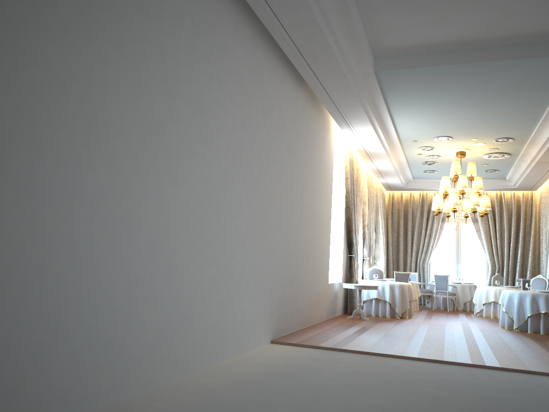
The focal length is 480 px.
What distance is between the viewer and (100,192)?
3.50m

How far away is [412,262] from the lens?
669 inches

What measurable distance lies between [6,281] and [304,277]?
6144mm

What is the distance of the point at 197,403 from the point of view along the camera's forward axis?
12.5 ft

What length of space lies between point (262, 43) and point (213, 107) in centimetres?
183

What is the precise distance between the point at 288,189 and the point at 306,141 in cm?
133

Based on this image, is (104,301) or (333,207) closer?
(104,301)

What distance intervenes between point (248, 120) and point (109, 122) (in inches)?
105

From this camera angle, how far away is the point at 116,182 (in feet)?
12.0

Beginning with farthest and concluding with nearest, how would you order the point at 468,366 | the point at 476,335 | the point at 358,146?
the point at 358,146 → the point at 476,335 → the point at 468,366

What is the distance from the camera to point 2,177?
2.73m

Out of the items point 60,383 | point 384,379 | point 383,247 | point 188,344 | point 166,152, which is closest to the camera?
point 60,383

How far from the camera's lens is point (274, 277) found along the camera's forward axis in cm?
704

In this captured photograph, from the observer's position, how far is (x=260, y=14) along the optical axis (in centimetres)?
569

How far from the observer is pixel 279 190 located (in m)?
7.17

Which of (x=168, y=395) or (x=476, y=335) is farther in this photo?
(x=476, y=335)

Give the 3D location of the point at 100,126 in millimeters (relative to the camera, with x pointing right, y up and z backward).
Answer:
(-1278, 581, -3492)

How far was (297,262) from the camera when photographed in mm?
8106

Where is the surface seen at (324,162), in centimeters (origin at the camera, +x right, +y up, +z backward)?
(103, 89, -977)

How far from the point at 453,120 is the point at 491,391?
260 inches

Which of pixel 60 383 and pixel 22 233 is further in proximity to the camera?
pixel 60 383

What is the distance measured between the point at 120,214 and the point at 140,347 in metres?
1.15

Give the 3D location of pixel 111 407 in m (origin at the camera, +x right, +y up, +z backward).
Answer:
(-1.23, -1.52, -3.59)
